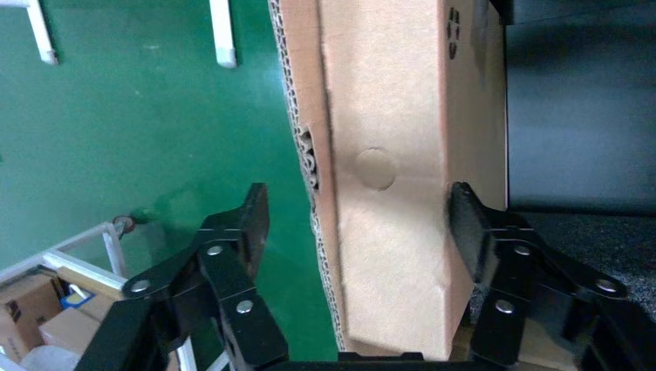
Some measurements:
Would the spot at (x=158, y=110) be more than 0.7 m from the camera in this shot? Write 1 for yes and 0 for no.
1
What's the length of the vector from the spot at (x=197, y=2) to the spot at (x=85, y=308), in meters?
Around 0.99 m.
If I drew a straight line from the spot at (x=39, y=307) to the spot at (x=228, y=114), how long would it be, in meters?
Around 0.91 m.
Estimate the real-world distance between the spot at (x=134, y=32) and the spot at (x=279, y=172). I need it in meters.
Around 0.67 m.
